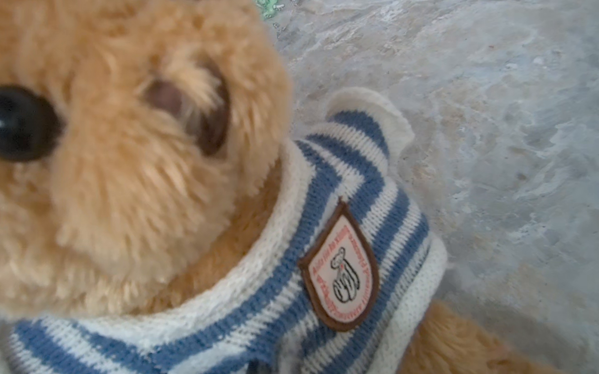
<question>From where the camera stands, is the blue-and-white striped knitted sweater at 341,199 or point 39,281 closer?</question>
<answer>point 39,281</answer>
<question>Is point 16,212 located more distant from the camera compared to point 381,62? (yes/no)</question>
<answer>No.</answer>
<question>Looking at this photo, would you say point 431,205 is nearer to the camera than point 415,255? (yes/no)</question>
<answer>No.</answer>
